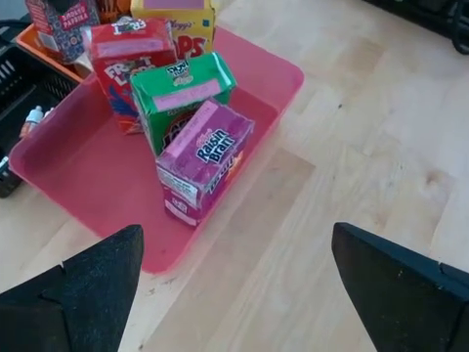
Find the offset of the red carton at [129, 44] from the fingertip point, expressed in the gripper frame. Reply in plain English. Approximately 7.5 cm to the left, 7.1 cm up and 18.5 cm forward.
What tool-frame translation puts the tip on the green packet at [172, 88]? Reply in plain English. To get to the green packet at [172, 88]: 3.8 cm to the left, 3.8 cm up and 16.1 cm forward.
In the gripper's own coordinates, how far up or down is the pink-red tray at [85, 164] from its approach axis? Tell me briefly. It's 5.1 cm down in the gripper's frame.
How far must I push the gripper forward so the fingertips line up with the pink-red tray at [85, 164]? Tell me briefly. Roughly 24.3 cm ahead of the tips.
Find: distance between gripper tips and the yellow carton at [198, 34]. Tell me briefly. Roughly 25.4 cm.
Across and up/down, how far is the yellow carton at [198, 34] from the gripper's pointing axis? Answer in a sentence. Move the gripper 1.9 cm to the left and 8.3 cm up.
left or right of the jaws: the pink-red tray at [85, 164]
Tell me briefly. Pretty sure it's left.
